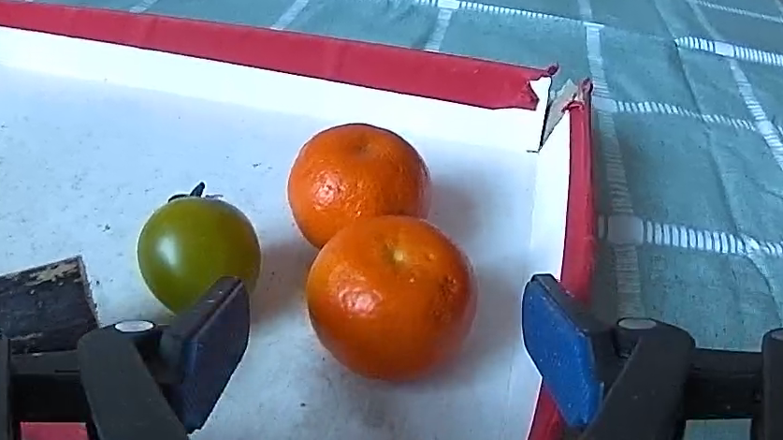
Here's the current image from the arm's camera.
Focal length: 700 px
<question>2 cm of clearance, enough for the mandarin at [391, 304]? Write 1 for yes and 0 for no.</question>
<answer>0</answer>
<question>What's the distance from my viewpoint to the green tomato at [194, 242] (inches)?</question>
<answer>7.1</answer>
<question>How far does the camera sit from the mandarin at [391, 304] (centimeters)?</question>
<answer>16.6</answer>
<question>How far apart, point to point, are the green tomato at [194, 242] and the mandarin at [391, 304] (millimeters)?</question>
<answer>56</answer>
